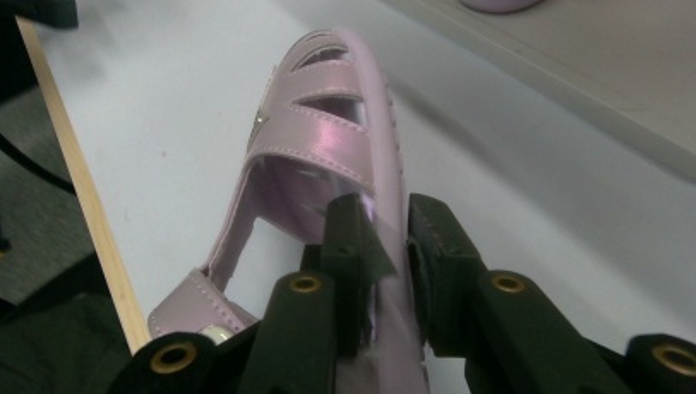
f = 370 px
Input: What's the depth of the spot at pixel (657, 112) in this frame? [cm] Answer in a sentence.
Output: Looking through the camera, the spot at pixel (657, 112) is about 15.5 centimeters away.
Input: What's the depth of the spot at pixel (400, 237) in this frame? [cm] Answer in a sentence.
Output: Looking through the camera, the spot at pixel (400, 237) is about 8.9 centimeters away.
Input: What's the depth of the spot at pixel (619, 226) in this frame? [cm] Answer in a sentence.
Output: Looking through the camera, the spot at pixel (619, 226) is about 14.3 centimeters away.
